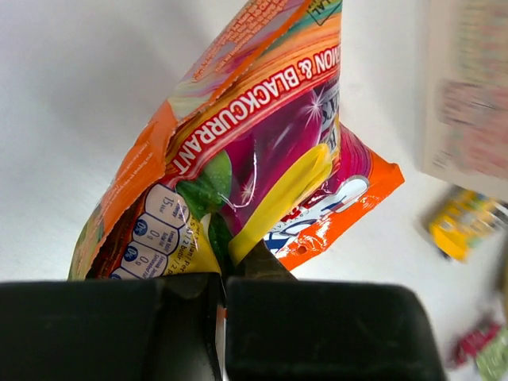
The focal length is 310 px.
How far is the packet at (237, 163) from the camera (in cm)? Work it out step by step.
True span ≈ 4.9 cm
Endpoints: (162, 104), (292, 207)
Span in the image = √((292 − 162)² + (207 − 104)²) = 166 px
Distance = focal length × true span / span in the image = 310 × 4.9 / 166 = 9.2 cm
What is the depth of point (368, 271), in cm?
33.9
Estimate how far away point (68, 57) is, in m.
0.171
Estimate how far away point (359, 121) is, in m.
0.262
